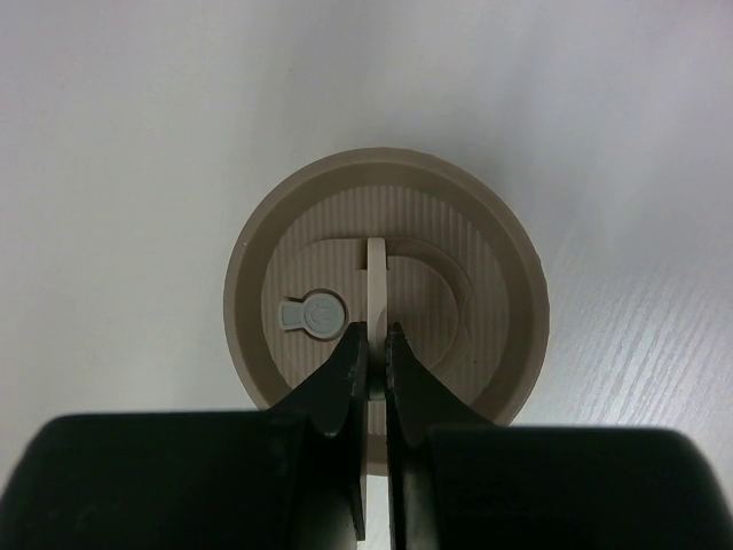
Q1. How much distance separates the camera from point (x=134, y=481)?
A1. Estimated at 0.031 m.

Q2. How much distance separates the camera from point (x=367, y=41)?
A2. Estimated at 0.205 m.

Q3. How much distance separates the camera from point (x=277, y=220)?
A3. Estimated at 0.158 m.

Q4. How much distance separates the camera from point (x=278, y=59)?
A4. Estimated at 0.217 m.

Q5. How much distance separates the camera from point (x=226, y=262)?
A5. Estimated at 0.238 m.

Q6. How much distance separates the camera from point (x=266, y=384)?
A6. Estimated at 0.160 m.

